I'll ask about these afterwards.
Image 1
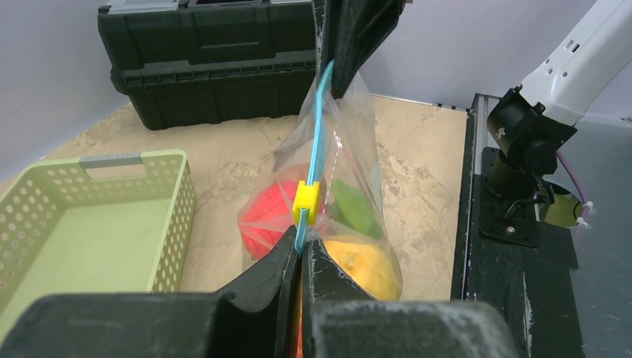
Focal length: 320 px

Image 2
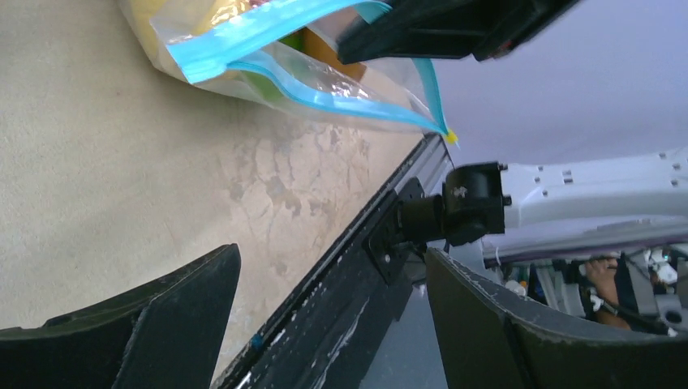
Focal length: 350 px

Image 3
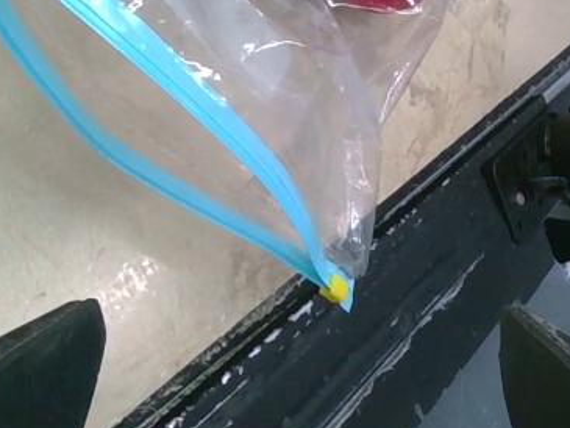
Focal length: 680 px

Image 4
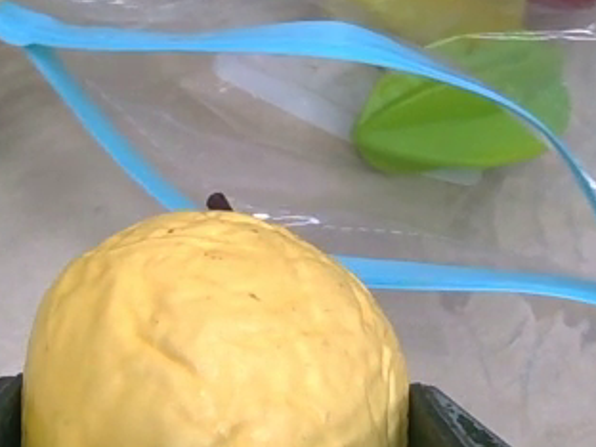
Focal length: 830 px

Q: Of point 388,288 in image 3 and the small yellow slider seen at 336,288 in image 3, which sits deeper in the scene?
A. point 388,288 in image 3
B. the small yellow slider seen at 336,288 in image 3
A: A.
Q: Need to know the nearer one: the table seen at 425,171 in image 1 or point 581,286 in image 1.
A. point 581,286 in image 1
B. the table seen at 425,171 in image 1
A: A.
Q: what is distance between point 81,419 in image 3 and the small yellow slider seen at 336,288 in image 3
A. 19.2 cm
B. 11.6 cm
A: A.
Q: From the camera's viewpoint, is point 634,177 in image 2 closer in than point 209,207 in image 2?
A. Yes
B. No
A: B.
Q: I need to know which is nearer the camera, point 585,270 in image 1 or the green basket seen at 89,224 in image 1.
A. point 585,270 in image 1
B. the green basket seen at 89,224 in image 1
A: A.
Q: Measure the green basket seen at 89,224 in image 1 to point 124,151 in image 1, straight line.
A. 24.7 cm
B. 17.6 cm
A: B.
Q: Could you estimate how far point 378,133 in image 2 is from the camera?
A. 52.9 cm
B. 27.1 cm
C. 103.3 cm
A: A.
